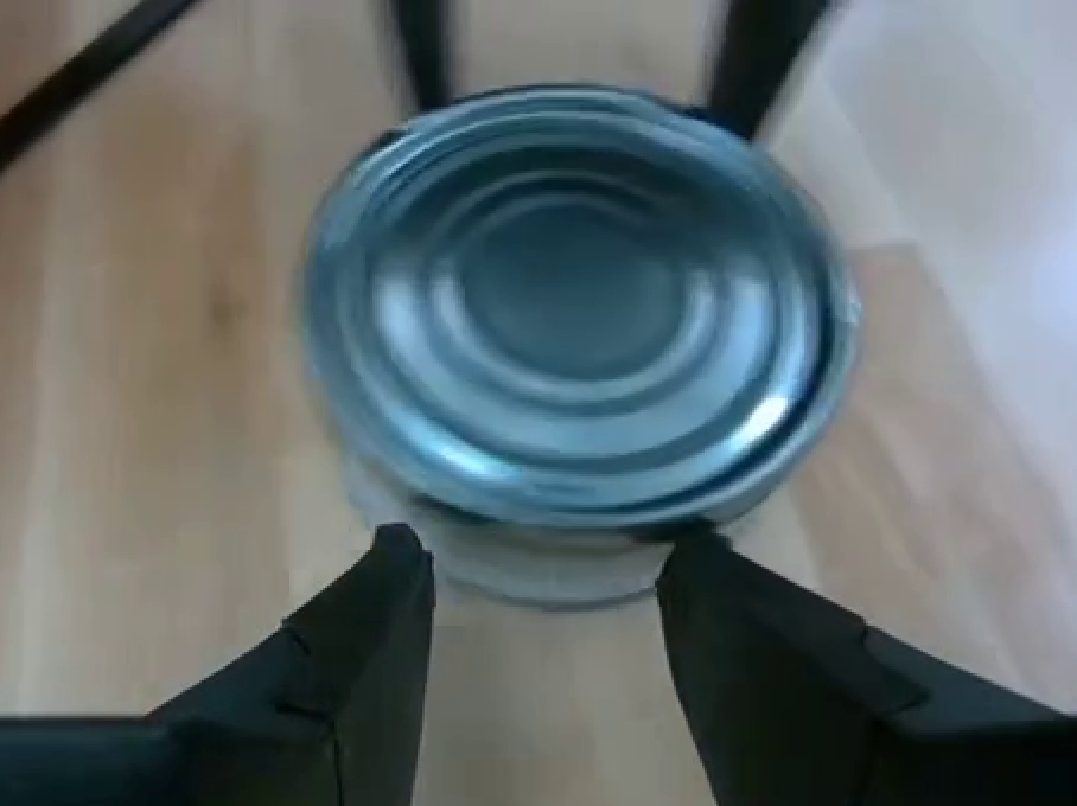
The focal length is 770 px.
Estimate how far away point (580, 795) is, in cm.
11.4
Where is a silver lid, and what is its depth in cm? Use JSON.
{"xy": [584, 309], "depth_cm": 11.0}
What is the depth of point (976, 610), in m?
0.127
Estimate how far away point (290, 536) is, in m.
0.133
